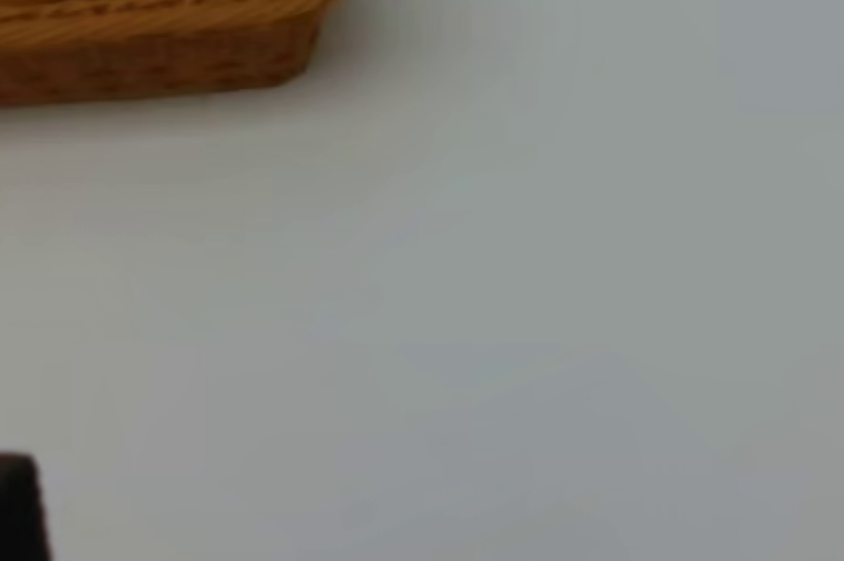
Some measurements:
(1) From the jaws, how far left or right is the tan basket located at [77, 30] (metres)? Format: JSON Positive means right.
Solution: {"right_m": -0.149}
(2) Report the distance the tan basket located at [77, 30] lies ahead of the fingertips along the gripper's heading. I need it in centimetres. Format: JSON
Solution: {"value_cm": 35.4}
